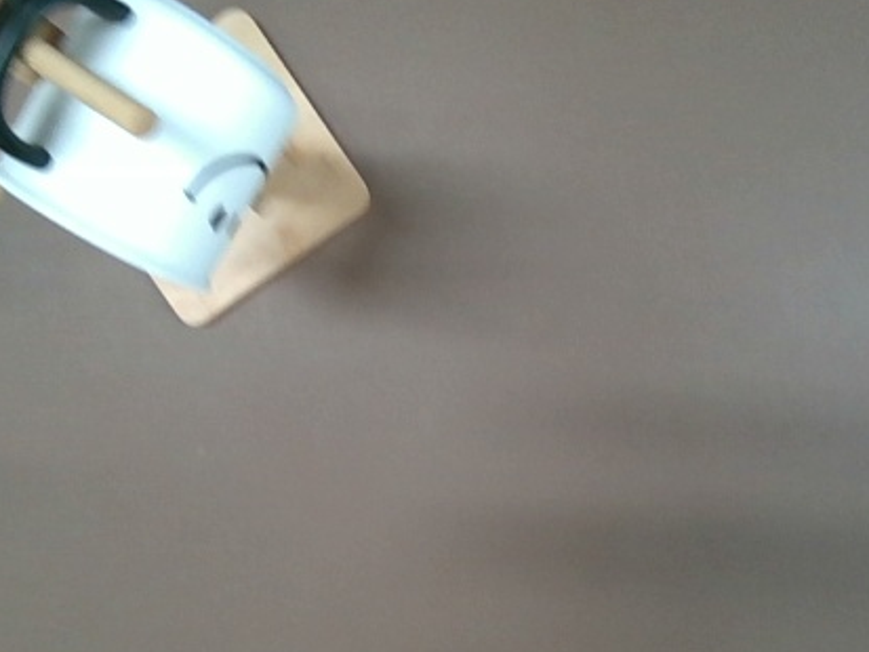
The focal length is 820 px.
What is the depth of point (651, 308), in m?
0.571
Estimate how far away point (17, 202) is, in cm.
58.3
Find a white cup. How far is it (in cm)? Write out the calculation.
Location: (158, 196)
Endpoints: (87, 241), (214, 25)
Size in the image = √((214 - 87)² + (241 - 25)²) = 251 px
True size ≈ 8.9 cm
Depth = focal length · true size / size in the image = 820 · 8.9 / 251 = 29.1 cm
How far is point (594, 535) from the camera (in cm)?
59.0
